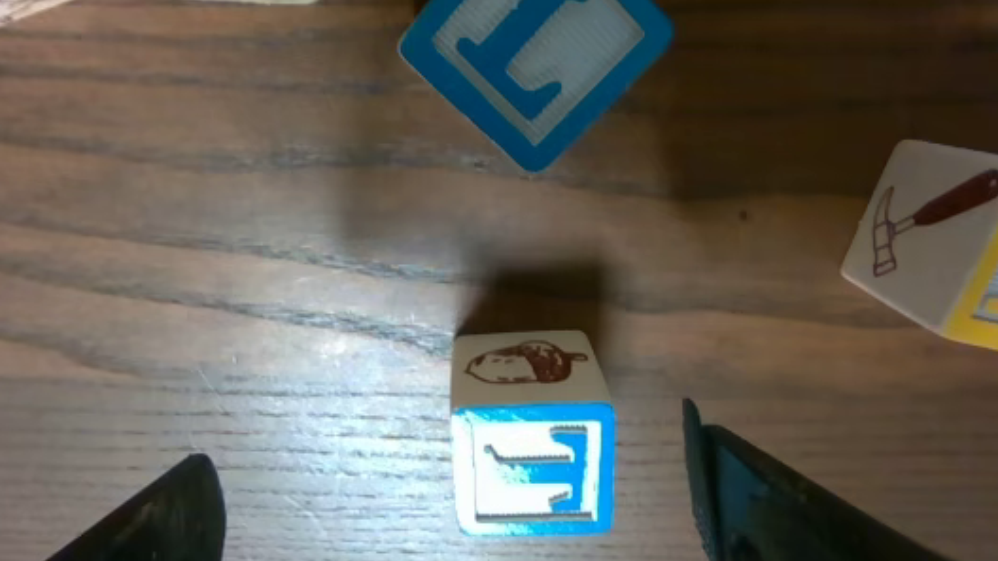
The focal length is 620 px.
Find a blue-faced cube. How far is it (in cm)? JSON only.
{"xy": [533, 416], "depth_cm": 11.1}
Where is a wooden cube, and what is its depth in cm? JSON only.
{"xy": [949, 246], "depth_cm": 10.3}
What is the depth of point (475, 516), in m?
0.119
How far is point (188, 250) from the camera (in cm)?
13.6
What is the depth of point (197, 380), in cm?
14.7
